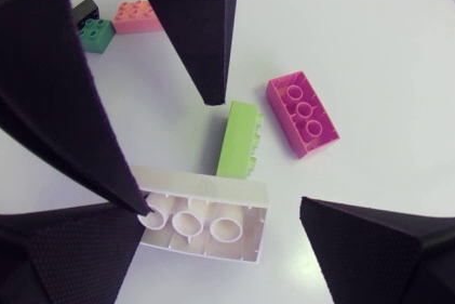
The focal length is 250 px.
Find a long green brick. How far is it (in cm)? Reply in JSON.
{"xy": [241, 137], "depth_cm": 15.9}
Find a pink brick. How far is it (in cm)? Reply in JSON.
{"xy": [296, 105], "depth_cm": 18.5}
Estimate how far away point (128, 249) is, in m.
0.086
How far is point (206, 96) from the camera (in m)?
0.134
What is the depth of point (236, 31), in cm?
22.8
